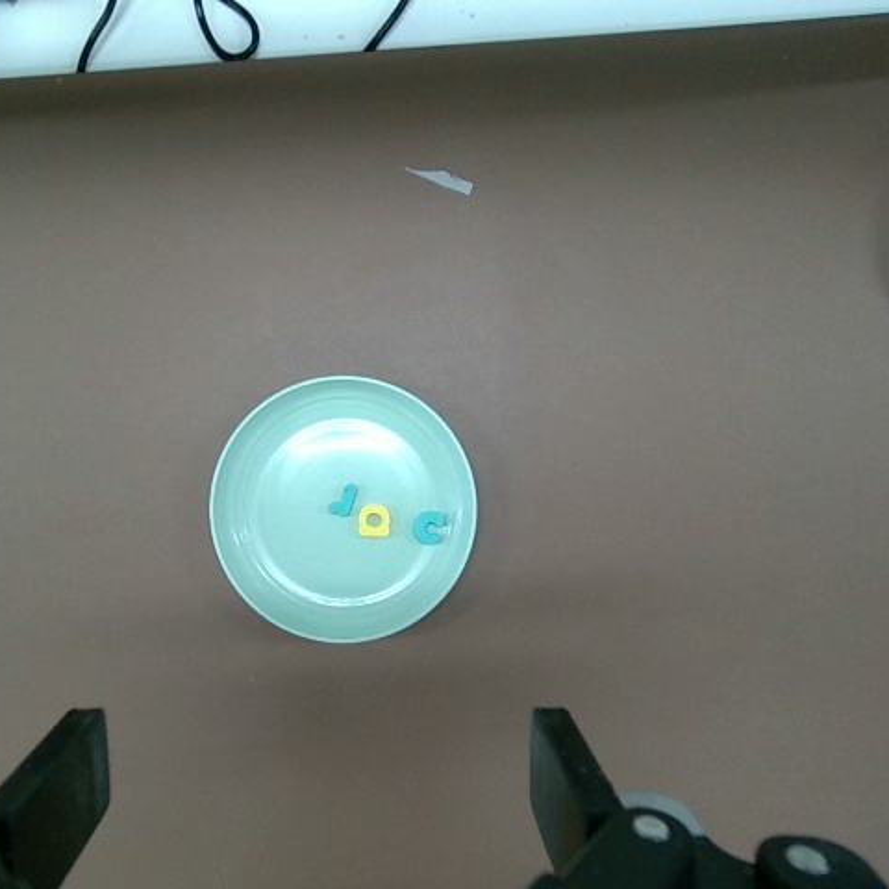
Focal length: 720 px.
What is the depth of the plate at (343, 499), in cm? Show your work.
True size ≈ 19.8 cm
Edge pixels: (210, 509), (476, 509)
Apparent size = 476 - 210 = 266 px
Distance from the camera = focal length * true size / apparent size = 720 * 19.8 / 266 = 53.6 cm
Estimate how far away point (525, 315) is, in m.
0.55
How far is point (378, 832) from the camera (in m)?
0.55
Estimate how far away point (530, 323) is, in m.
0.55
